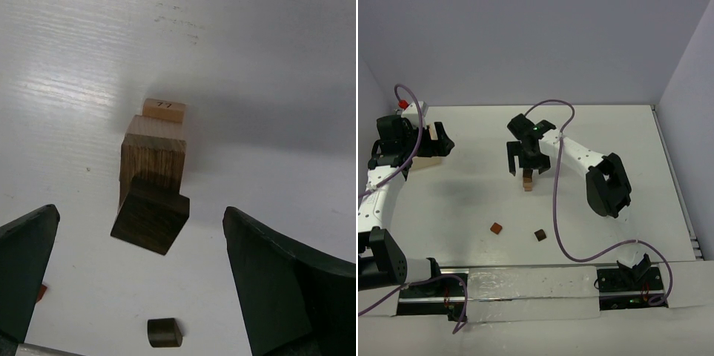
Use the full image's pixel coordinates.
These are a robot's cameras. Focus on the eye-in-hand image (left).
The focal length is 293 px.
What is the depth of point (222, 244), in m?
0.235
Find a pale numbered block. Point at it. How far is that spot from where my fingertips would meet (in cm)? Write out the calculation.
Where the fingertips would meet: at (139, 212), depth ≈ 14.9 cm
Pale numbered block: at (164, 109), depth ≈ 16.9 cm
Forward = object depth - fingertip depth = 16.9 - 14.9 = 2.0 cm
Right of the fingertips ≈ 1.4 cm
Down from the fingertips ≈ -5.7 cm
Distance = sqrt(forward^2 + right^2 + down^2) = sqrt(2.0^2 + 1.4^2 + (-5.7)^2) = 6.2 cm
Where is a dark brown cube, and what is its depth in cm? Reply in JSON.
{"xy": [151, 215], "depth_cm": 13.6}
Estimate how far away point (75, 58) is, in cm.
17.2
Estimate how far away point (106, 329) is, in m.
0.324
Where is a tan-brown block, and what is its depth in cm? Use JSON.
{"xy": [152, 152], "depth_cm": 13.3}
